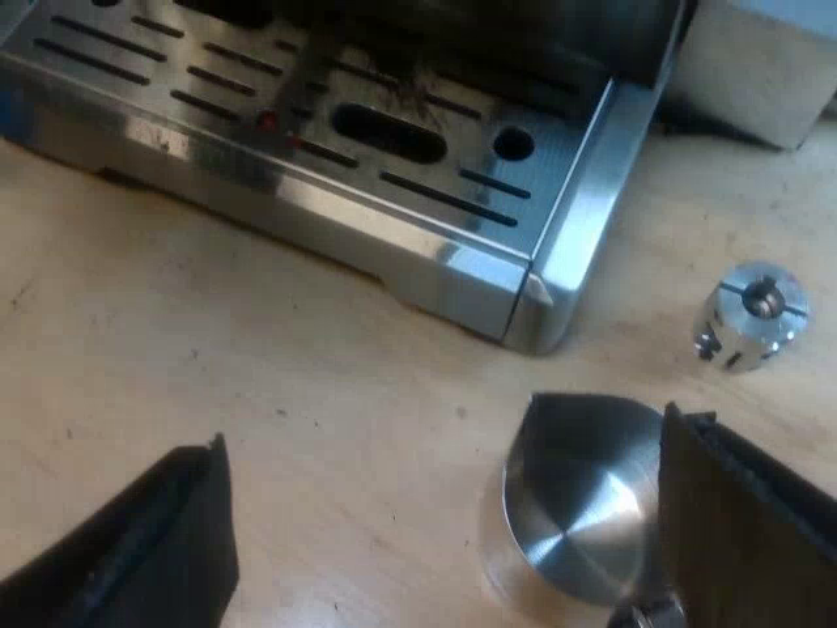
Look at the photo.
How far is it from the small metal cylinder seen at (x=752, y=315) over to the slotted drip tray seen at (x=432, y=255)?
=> ~14.7 cm.
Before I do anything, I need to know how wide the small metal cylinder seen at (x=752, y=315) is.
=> ~5.3 cm.
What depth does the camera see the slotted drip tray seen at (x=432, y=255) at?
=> ~35.6 cm.
